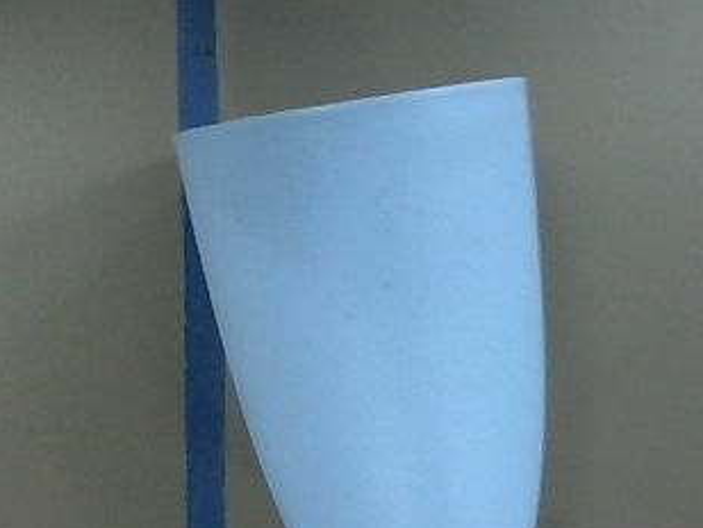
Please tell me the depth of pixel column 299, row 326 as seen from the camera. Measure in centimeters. Approx. 21.2 centimeters.
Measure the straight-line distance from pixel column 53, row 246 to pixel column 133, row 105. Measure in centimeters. Approx. 4.1 centimeters.
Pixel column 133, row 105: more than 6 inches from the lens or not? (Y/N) Y.
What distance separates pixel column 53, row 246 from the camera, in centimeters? Approx. 26.4 centimeters.
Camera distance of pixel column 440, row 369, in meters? Approx. 0.212 meters.
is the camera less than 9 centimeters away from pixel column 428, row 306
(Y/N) N.
